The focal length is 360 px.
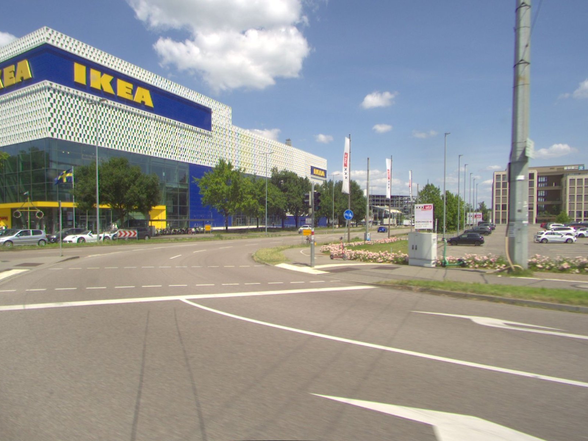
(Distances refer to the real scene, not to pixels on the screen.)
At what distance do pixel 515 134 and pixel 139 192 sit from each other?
4823 cm

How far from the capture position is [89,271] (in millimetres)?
13490

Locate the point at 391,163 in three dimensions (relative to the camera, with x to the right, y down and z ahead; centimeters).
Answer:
(1306, -735, 4983)

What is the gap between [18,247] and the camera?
24.9 m

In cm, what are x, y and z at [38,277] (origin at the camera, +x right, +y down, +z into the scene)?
(-845, 180, 1140)

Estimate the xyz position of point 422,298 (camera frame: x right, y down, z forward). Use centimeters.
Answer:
(302, 177, 870)

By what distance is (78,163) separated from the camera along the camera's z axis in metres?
47.4

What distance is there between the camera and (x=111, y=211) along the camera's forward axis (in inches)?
2307

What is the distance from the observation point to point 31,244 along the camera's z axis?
85.7 feet

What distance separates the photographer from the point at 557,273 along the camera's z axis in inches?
473

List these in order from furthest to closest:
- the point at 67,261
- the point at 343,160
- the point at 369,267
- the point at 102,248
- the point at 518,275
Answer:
the point at 343,160, the point at 102,248, the point at 67,261, the point at 369,267, the point at 518,275

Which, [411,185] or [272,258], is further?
[411,185]

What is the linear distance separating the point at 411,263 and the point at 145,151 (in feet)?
228

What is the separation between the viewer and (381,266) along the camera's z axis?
50.0ft

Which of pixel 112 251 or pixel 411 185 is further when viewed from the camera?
pixel 411 185

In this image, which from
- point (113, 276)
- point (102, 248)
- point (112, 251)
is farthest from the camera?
point (102, 248)

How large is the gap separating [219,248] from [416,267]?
64.7 ft

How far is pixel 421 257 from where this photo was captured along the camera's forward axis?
15.7m

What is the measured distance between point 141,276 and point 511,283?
1125cm

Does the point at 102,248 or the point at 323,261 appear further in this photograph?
the point at 102,248

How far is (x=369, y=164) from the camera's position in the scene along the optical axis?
43.5 m

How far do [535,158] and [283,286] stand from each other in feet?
27.6

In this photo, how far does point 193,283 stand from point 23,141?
6791 cm
